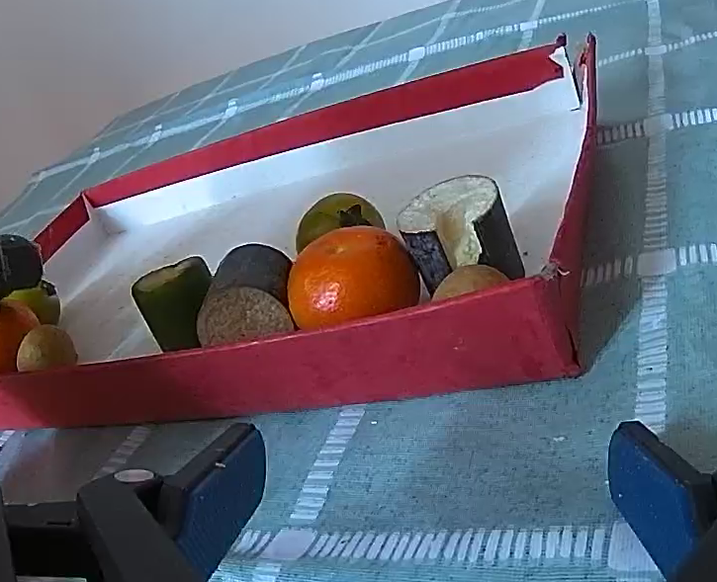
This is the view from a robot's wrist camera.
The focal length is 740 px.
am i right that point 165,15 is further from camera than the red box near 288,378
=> yes
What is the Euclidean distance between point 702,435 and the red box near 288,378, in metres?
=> 0.120
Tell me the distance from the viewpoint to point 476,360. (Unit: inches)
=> 7.8
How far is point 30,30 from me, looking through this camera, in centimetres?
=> 96.7
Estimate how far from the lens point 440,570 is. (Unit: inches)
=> 6.3
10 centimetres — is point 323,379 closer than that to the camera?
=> no
